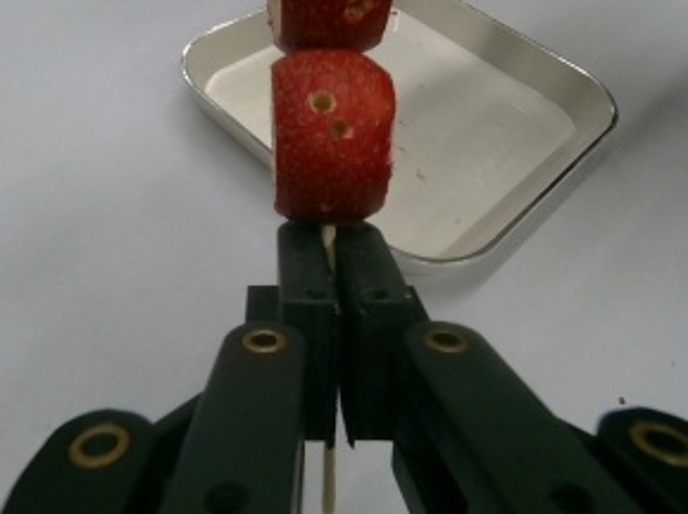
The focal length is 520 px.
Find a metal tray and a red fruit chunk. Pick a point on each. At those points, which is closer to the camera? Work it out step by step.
Metal tray: at (508, 115), depth ≈ 23.7 cm
Red fruit chunk: at (332, 89), depth ≈ 8.5 cm
Compare the depths: 8.5 < 23.7
Closer: red fruit chunk
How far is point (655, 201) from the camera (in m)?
0.217
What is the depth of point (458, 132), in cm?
22.8
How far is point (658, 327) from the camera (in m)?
0.180
